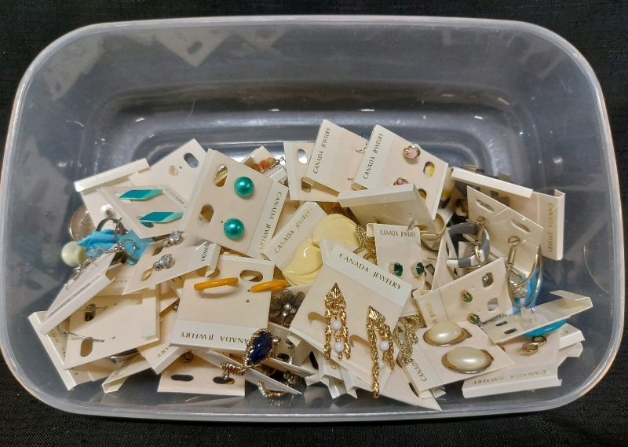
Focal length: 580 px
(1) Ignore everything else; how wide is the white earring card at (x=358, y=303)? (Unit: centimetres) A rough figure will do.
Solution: About 5 centimeters.
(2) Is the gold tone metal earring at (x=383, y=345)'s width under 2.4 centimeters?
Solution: yes
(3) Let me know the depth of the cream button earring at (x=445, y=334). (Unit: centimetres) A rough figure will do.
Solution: Somewhere near 30 centimeters.
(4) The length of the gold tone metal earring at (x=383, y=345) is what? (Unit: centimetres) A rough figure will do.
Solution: I'd say 4 centimeters.
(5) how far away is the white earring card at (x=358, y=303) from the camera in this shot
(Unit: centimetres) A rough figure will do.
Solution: I'd estimate 29 centimeters.
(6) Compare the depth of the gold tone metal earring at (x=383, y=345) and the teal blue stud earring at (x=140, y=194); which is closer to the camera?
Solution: The closer one is the gold tone metal earring.
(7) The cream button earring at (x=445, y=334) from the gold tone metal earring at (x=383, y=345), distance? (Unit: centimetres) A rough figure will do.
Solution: Around 4 centimeters.
